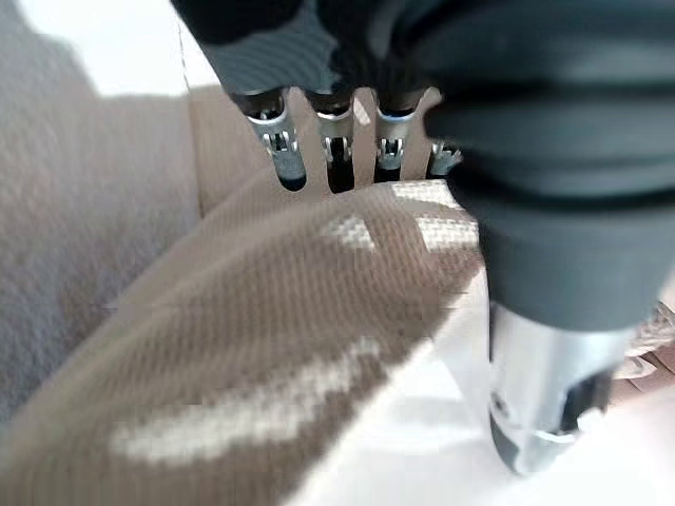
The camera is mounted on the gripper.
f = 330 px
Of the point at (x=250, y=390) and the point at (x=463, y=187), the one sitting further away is the point at (x=250, y=390).
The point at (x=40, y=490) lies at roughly 4.1 inches from the camera.
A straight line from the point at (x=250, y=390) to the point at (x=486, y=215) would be 3.6 inches long.
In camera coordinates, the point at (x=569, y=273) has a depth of 2.7 inches.
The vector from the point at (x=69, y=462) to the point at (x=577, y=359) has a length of 5.8 inches.
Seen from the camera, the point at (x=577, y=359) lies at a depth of 3.2 inches.
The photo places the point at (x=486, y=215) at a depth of 2.8 inches.
